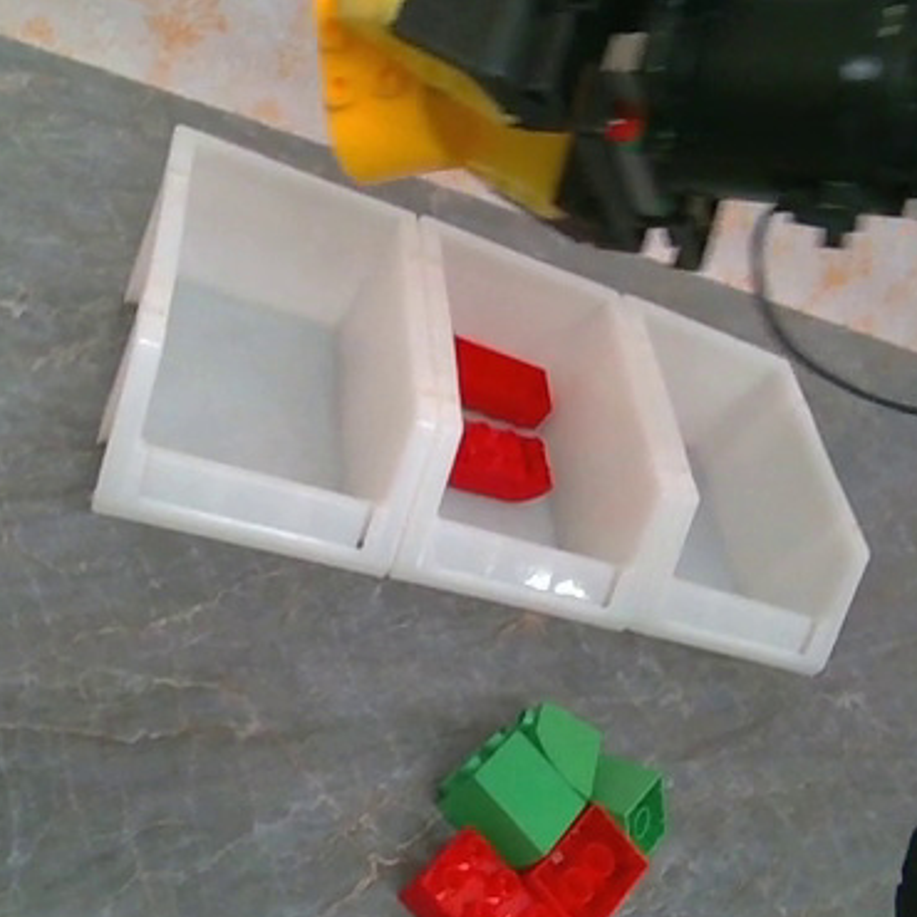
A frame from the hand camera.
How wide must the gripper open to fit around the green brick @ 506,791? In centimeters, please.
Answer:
4.4
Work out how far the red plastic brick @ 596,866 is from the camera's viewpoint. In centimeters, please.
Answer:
37.2
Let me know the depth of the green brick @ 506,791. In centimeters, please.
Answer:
36.1
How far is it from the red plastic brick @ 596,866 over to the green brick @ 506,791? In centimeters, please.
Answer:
4.9
